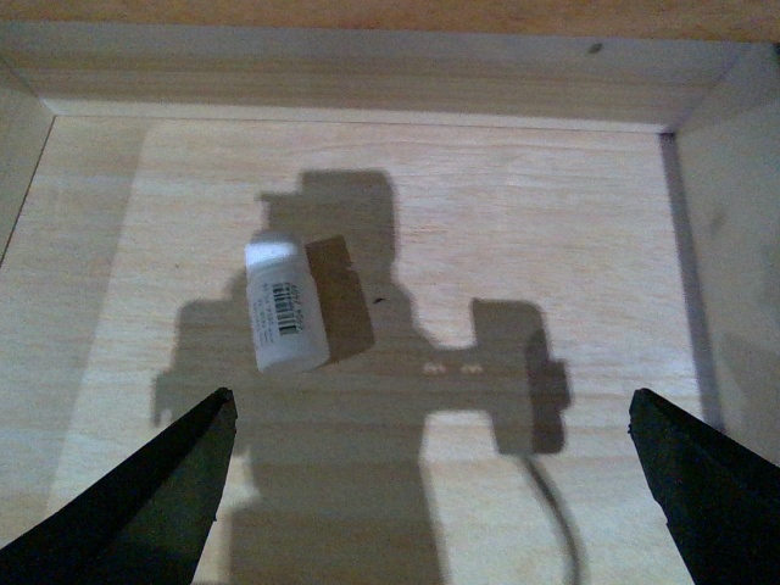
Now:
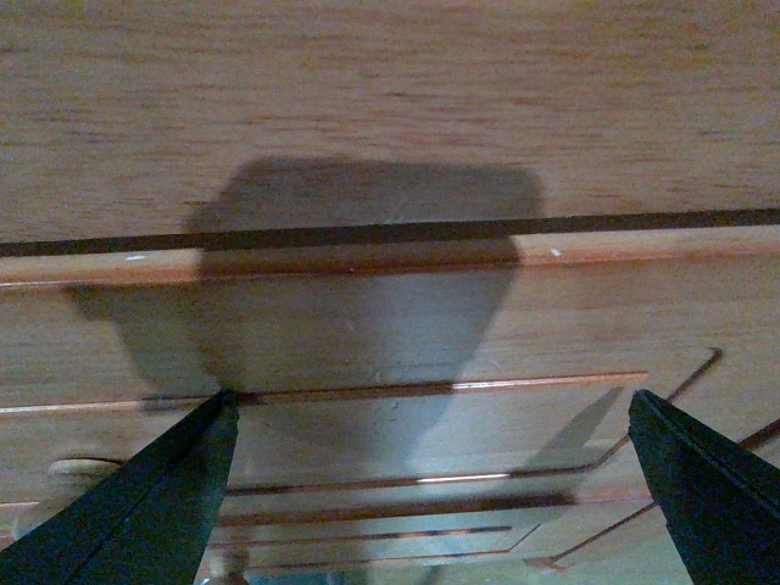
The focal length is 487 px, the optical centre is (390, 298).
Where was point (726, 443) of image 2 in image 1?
on the gripper
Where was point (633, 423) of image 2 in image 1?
on the gripper
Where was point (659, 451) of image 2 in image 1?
on the gripper
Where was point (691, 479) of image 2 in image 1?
on the gripper
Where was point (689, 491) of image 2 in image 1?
on the gripper
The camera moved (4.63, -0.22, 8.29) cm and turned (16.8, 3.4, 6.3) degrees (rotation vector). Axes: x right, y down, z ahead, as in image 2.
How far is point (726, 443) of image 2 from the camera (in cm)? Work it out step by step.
Match in image 1: it moves with the camera, so can't triangulate
Estimated depth: about 8.1 cm
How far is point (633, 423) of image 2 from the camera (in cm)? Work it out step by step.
Match in image 1: it moves with the camera, so can't triangulate
Estimated depth: about 10.1 cm
